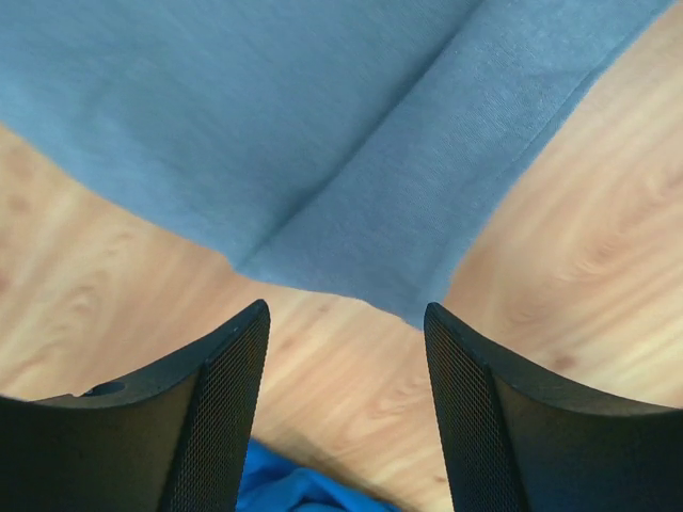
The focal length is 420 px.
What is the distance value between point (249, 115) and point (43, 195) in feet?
0.476

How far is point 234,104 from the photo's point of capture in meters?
0.225

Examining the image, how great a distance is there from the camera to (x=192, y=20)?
0.694 feet

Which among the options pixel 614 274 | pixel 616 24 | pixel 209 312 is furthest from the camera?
pixel 209 312

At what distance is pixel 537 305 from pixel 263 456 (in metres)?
0.223

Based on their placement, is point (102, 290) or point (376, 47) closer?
point (376, 47)

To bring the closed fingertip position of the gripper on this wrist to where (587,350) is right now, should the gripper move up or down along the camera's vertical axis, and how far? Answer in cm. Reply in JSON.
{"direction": "down", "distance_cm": 3.8}

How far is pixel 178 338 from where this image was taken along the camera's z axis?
0.288 metres

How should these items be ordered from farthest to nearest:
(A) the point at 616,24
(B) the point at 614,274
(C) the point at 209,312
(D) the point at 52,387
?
(D) the point at 52,387 > (C) the point at 209,312 > (B) the point at 614,274 > (A) the point at 616,24

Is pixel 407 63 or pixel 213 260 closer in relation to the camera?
pixel 407 63

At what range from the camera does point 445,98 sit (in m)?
0.211

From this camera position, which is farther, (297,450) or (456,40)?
(297,450)

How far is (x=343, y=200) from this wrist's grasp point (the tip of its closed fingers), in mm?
103

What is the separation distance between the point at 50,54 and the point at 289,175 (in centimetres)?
14.4

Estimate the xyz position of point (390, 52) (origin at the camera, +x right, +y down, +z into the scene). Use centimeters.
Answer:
(2.1, -10.4, 20.9)

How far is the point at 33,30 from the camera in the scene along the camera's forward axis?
0.221 m

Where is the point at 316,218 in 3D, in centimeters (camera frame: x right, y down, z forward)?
(-1.9, -2.4, 24.1)

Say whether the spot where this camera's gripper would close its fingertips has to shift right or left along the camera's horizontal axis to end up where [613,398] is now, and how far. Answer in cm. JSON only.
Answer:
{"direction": "right", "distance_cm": 5.1}

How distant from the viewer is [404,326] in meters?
0.268

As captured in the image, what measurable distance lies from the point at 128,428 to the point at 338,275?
0.655 feet

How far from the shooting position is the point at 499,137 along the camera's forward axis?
8.54 inches

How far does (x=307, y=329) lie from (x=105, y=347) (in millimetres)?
151

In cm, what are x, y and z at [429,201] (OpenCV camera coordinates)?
(4.5, -3.2, 23.3)

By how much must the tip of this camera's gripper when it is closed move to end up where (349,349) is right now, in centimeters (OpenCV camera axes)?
(0.2, 4.0, 13.0)

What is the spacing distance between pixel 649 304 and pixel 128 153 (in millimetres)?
322

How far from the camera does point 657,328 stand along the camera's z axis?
0.827 ft

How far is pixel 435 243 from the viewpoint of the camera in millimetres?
242
